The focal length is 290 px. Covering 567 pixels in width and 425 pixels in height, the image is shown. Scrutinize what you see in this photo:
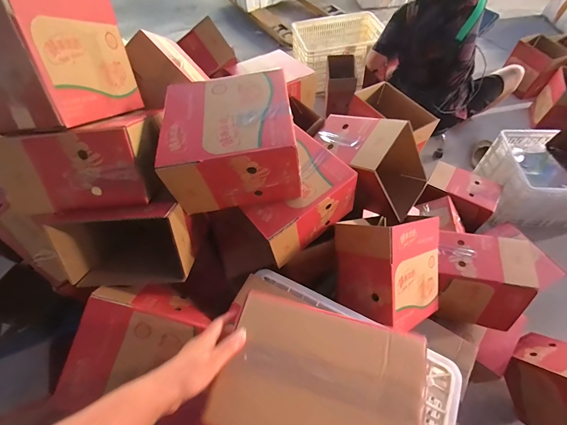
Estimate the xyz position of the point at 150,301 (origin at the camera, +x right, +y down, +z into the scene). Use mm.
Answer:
(-312, 207, 678)

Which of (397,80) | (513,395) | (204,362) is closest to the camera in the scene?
(204,362)

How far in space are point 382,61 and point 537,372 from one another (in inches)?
55.14

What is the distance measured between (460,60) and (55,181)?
5.172 feet

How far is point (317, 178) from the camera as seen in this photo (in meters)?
0.719

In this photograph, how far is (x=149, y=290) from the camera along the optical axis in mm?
713

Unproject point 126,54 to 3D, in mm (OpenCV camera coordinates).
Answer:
(-386, -388, 713)

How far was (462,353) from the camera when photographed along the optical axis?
0.882 meters

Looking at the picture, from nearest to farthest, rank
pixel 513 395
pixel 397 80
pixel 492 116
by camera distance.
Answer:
pixel 513 395 < pixel 397 80 < pixel 492 116

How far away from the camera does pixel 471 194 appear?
123.0 cm

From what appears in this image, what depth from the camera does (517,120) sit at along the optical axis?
181.4cm

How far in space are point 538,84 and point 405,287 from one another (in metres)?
1.971

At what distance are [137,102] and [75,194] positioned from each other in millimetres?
286

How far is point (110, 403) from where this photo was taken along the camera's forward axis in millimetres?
304

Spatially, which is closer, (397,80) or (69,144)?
(69,144)

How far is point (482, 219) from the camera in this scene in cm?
123.1

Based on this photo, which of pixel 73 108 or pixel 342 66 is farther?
pixel 342 66

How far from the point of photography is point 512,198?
4.195 ft

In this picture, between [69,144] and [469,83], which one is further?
[469,83]

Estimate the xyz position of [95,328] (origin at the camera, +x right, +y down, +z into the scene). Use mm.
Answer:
(-399, 246, 616)

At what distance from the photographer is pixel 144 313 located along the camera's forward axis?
642 millimetres

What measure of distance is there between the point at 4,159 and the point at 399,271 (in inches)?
53.05

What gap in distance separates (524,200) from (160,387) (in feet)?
4.985
